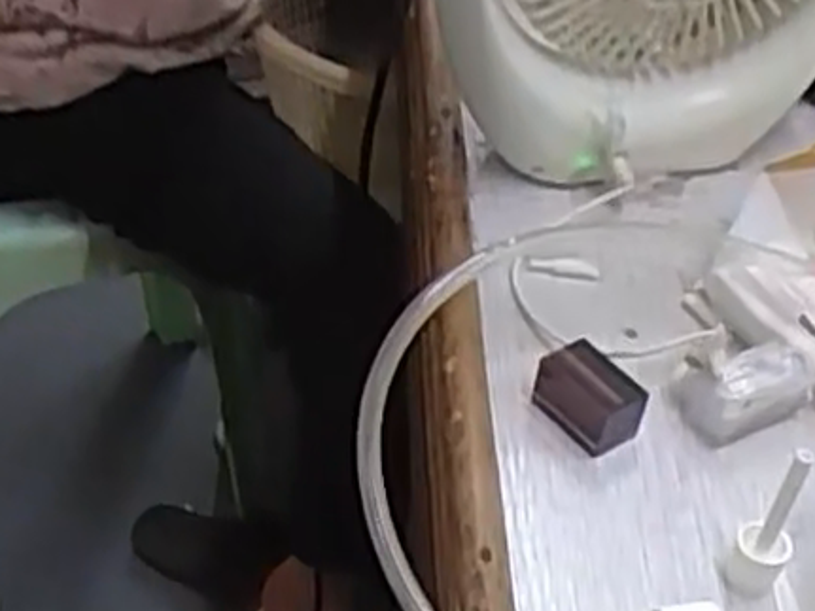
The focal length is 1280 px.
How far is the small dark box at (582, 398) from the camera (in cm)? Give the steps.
Endpoints: (545, 354), (634, 436)
True span: about 4.8 cm
Span in the image = sqrt((634 - 545)^2 + (436 - 354)^2) = 121 px
Depth = focal length * true span / span in the image = 1280 * 4.8 / 121 = 50.8 cm
